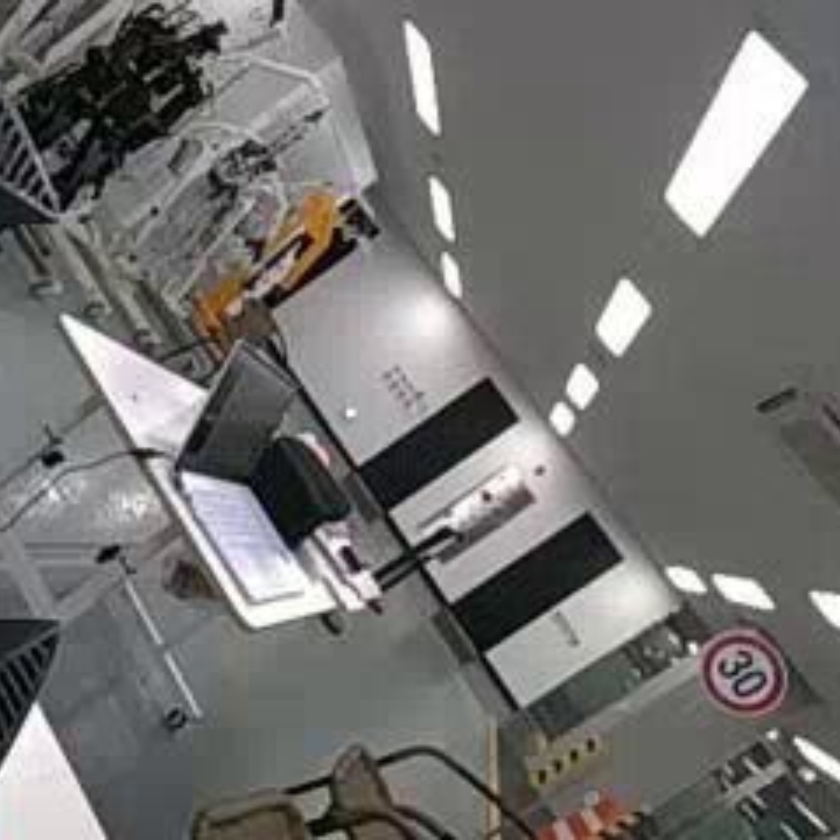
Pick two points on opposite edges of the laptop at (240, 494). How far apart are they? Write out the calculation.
Real size: about 37.8 cm
Endpoints: (230, 355), (248, 596)
Apparent size = sqrt((248 - 230)^2 + (596 - 355)^2) = 242 px
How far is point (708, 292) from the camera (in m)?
3.911
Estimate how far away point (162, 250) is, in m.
5.523
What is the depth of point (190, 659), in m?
2.638
